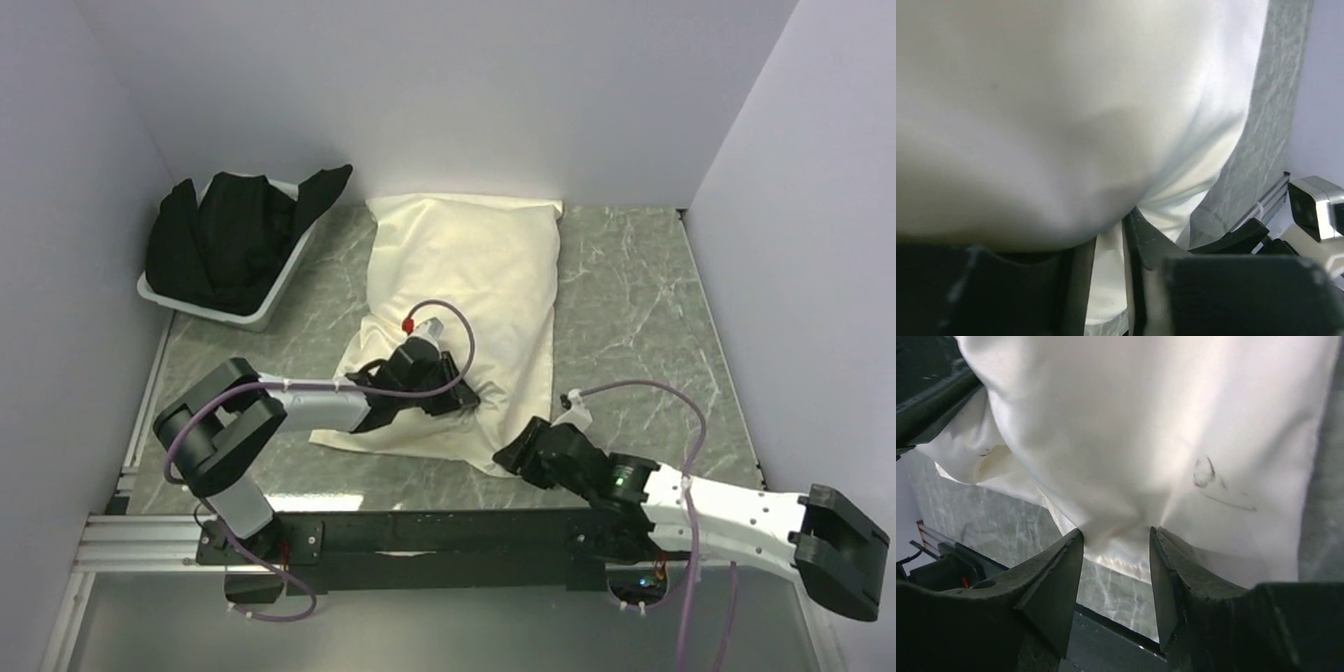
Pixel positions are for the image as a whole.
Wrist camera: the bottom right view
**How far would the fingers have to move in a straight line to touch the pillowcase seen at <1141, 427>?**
Around 0.059 m to the pillowcase seen at <1141, 427>.

